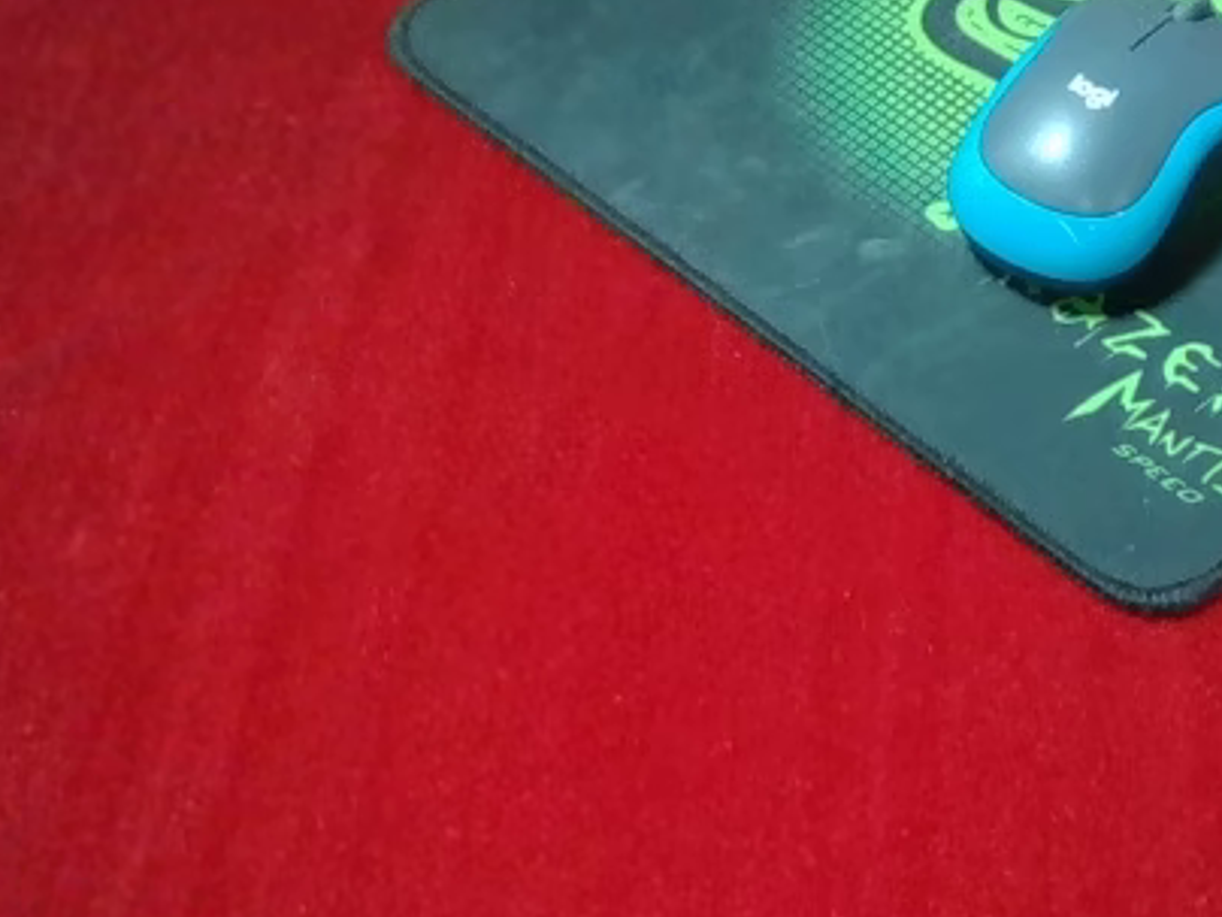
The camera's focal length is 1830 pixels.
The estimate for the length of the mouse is 8 cm.
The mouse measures 5 cm across.
